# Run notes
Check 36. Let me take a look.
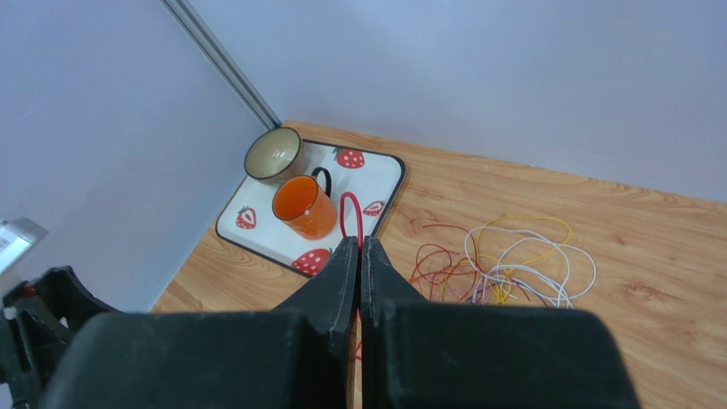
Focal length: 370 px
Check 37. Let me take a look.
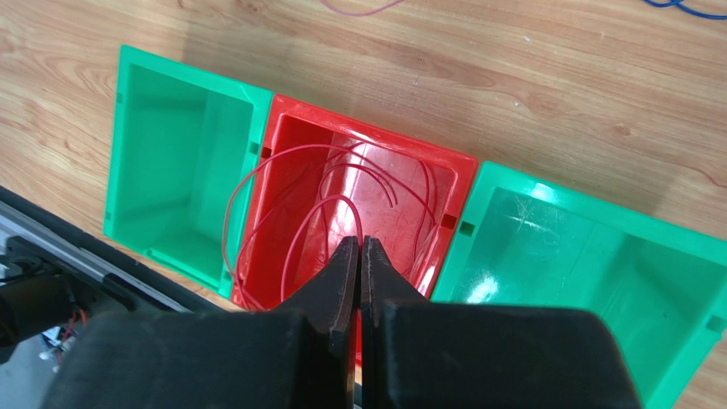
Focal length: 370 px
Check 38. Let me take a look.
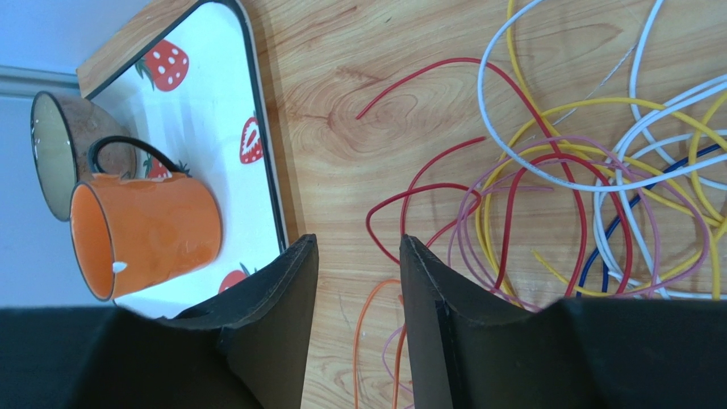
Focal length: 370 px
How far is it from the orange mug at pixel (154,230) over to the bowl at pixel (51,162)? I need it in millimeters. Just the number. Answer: 236
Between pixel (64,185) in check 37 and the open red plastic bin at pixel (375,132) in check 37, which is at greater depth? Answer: pixel (64,185) in check 37
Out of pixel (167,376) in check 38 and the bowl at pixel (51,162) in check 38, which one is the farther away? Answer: bowl at pixel (51,162) in check 38
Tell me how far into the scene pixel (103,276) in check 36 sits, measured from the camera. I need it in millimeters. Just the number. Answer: 691
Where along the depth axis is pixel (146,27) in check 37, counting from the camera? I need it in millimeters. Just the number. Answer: 328
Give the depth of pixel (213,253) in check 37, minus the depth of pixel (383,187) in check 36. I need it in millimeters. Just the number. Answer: -338
